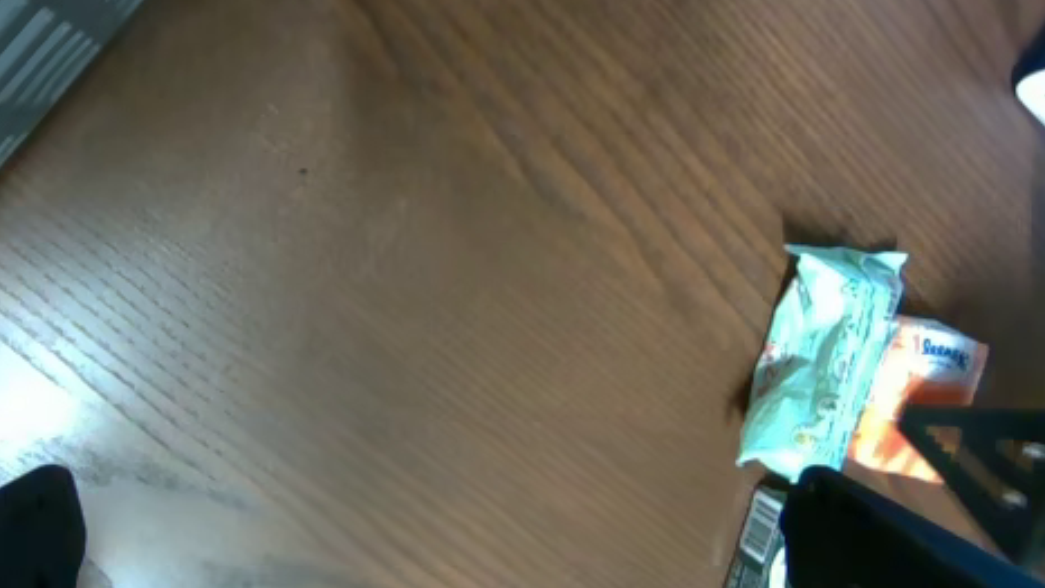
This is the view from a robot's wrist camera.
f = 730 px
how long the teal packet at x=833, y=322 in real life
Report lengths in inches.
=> 4.3
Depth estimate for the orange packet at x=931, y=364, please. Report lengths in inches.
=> 13.7
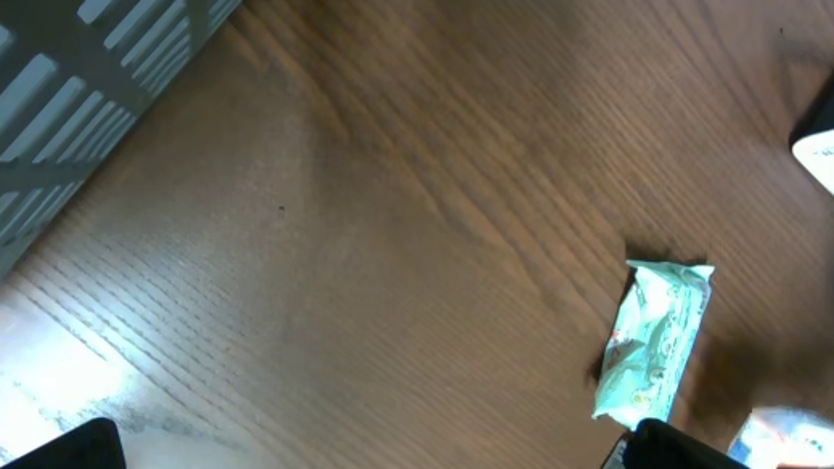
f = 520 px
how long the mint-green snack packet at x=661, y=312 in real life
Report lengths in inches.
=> 4.3
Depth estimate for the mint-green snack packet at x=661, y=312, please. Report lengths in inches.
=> 13.2
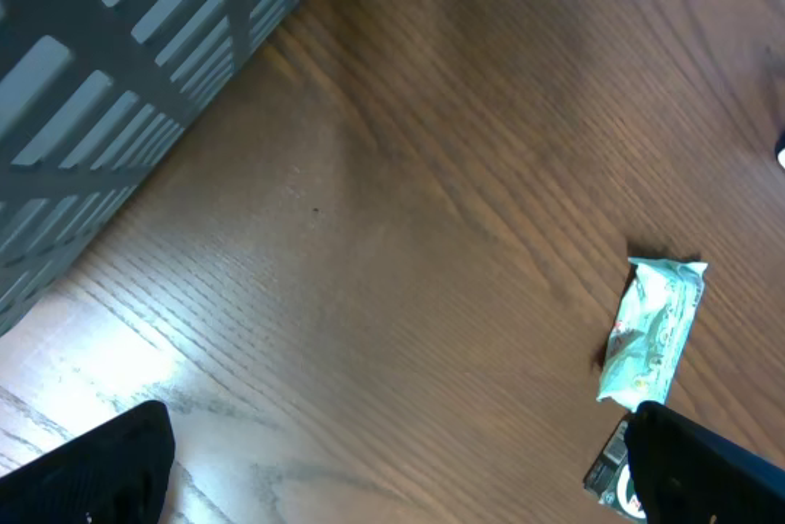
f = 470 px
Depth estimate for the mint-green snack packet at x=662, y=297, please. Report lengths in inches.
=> 13.1
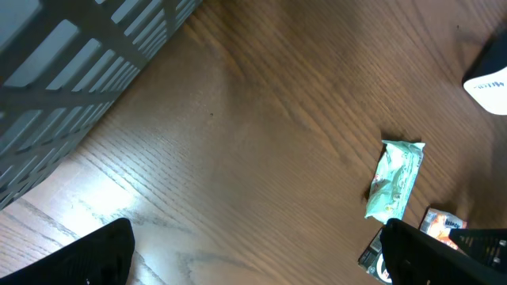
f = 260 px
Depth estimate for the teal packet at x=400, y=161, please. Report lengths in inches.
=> 13.1
